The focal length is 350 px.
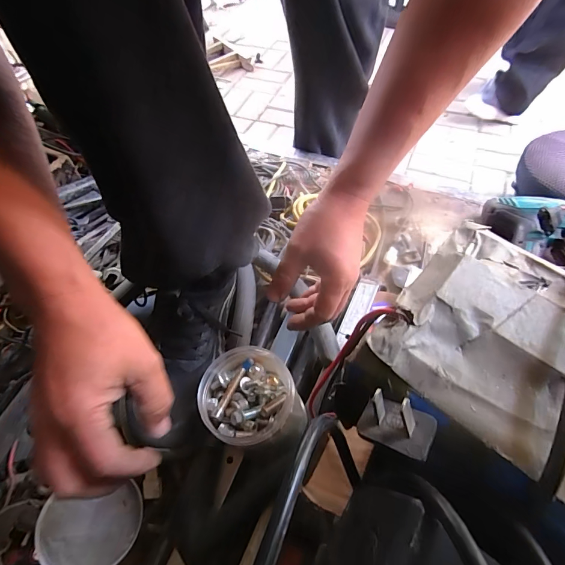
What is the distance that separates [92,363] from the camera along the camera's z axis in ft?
0.690

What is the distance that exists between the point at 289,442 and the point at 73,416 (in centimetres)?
20.8

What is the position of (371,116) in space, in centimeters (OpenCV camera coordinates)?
(7.6, -14.1, 29.5)

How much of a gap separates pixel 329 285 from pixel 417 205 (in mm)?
376

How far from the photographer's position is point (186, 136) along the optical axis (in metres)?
0.230

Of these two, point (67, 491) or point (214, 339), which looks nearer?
point (67, 491)

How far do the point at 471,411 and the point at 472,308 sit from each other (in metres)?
0.046

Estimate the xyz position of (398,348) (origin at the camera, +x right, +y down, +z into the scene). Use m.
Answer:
(0.050, 0.029, 0.150)

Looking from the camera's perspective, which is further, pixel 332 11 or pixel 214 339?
pixel 332 11

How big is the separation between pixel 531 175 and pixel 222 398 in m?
0.882

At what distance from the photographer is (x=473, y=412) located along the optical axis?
13.9 centimetres

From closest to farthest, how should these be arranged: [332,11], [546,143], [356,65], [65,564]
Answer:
[65,564] → [332,11] → [356,65] → [546,143]

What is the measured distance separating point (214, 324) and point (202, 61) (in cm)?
23.1

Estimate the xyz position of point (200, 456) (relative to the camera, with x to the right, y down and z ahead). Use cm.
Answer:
(-7.7, 16.4, 32.7)

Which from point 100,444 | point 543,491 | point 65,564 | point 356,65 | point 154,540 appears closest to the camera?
point 543,491

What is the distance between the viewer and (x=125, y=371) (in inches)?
8.79

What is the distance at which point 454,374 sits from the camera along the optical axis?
14.7cm

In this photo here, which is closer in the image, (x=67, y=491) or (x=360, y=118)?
(x=67, y=491)

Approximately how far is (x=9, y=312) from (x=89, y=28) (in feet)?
1.311

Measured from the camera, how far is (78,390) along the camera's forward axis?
20.1cm

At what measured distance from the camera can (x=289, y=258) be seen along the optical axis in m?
0.312

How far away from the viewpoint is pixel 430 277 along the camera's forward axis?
0.580ft

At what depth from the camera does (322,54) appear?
0.507 m
